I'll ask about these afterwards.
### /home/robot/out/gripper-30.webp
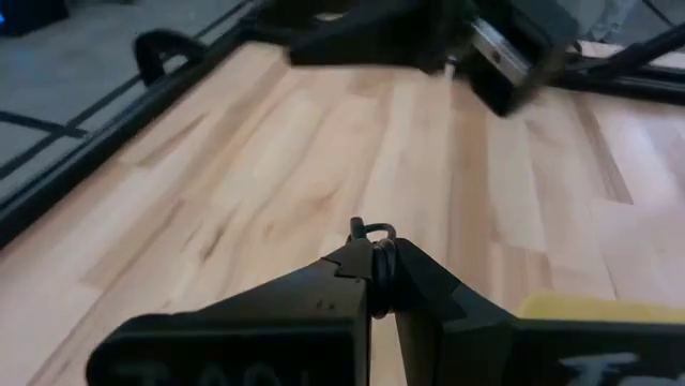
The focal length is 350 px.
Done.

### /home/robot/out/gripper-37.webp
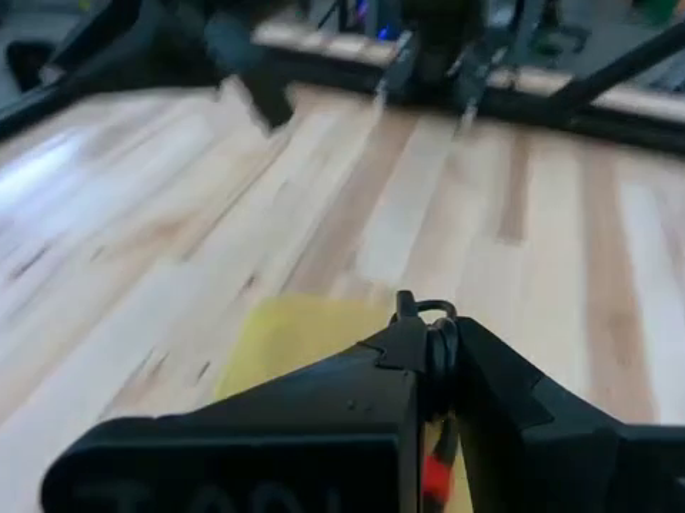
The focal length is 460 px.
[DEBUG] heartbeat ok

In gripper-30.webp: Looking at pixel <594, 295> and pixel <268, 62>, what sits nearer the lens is pixel <594, 295>.
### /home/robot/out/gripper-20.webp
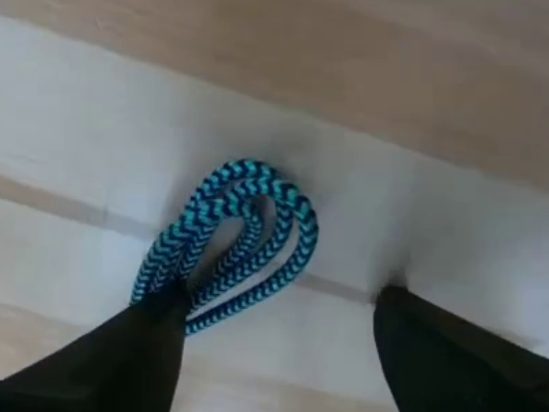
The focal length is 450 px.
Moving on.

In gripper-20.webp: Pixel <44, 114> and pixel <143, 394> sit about 54 millimetres from each other.
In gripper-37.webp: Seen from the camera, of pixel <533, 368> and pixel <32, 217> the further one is pixel <32, 217>.
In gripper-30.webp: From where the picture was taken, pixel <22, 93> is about 1949 millimetres away.
